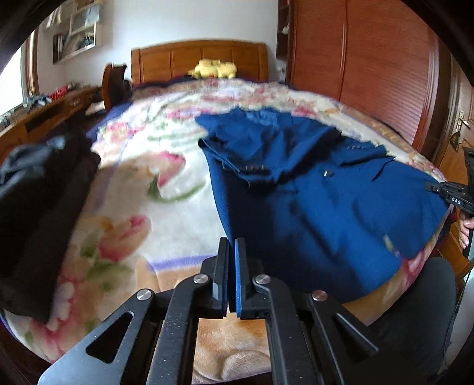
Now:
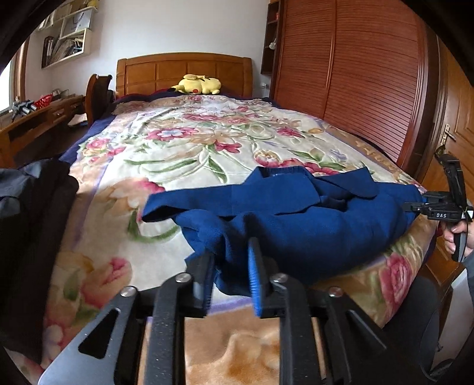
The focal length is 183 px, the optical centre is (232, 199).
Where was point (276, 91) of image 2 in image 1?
[292, 74]
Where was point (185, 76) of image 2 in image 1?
[200, 61]
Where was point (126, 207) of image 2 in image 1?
[147, 174]
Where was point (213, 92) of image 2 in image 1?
[229, 77]
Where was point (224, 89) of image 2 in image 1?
[240, 73]
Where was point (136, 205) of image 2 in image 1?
[157, 171]
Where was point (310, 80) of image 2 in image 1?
[325, 63]
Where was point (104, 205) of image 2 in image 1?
[126, 174]
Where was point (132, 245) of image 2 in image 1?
[152, 205]
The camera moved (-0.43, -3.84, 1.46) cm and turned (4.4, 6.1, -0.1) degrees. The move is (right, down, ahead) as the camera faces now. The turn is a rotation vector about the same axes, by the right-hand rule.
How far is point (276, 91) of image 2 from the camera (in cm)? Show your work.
Same point in image 1: (292, 74)
Lens distortion: too large to triangulate
Depth by eye ≈ 155.0 cm
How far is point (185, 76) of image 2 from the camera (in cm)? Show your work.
Same point in image 1: (200, 61)
Lens distortion: too large to triangulate
Depth by eye ≈ 135.3 cm
